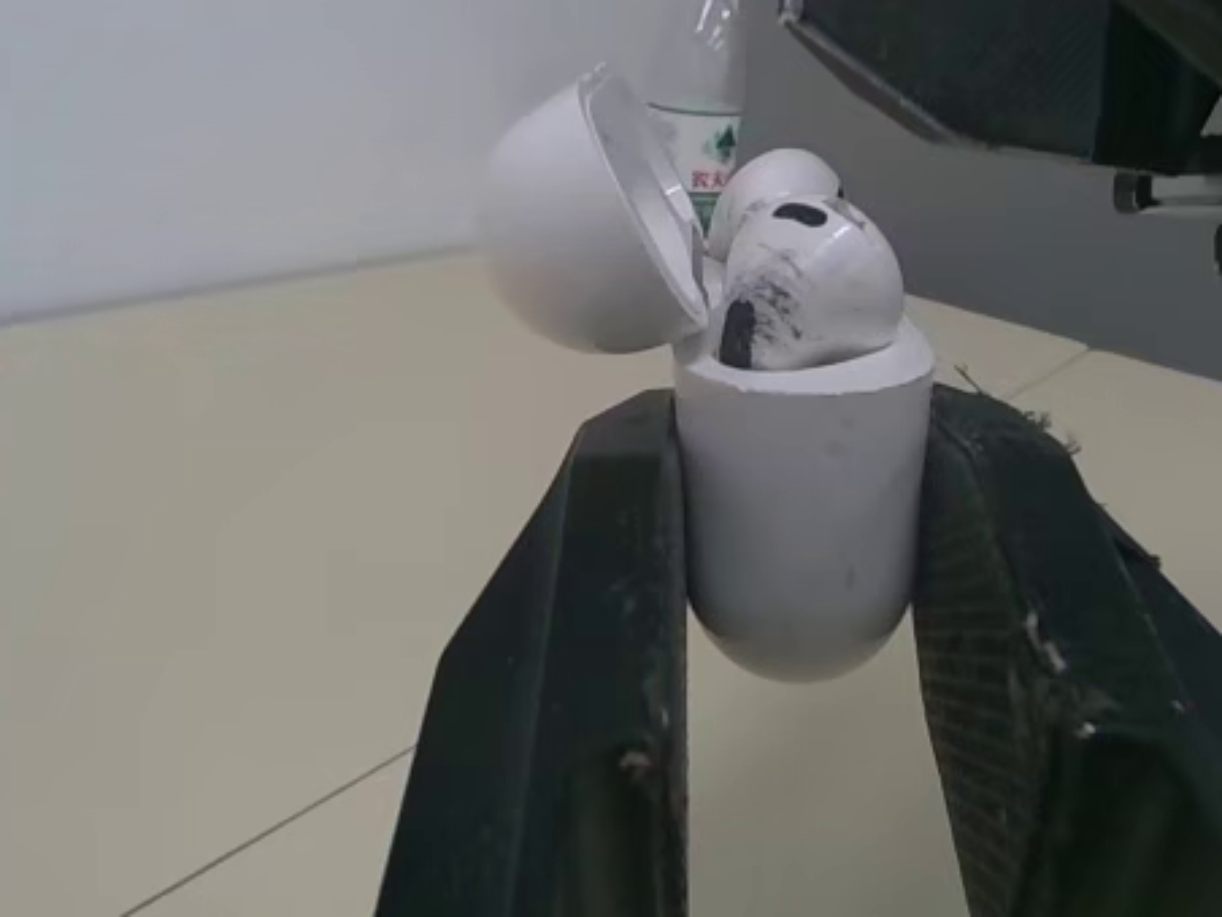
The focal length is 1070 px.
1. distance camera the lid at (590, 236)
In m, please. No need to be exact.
approximately 0.07 m
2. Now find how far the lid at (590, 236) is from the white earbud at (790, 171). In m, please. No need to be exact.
approximately 0.02 m
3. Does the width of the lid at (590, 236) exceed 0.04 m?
no
